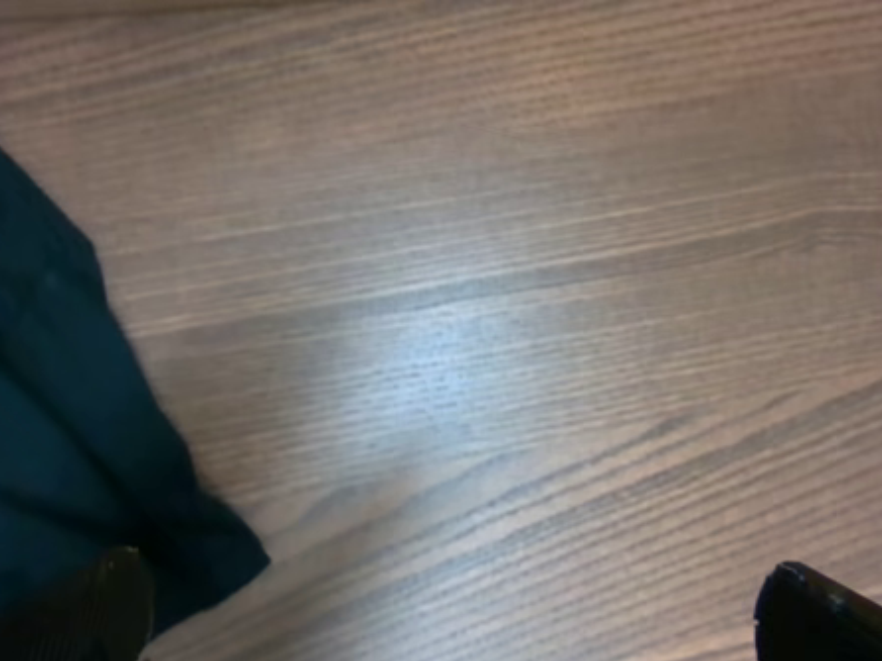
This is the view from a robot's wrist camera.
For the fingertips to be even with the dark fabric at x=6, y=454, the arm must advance 16.1cm.
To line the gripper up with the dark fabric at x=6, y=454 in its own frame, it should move 19.8cm left and 8.9cm down.
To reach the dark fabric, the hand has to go left.
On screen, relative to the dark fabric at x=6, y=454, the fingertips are lower.
